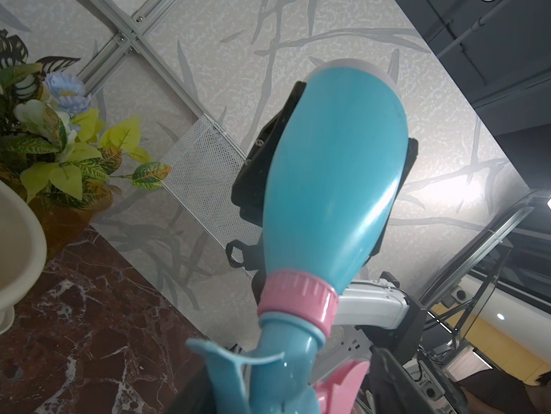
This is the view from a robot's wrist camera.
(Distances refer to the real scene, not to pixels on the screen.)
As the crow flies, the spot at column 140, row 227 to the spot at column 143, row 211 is 0.04 m.
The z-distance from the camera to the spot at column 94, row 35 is 0.65 m.
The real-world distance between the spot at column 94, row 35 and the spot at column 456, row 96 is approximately 0.93 m.
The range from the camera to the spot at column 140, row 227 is 0.76 m.
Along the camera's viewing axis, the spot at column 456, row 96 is 0.70 m out.
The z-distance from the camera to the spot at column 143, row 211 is 0.76 m.
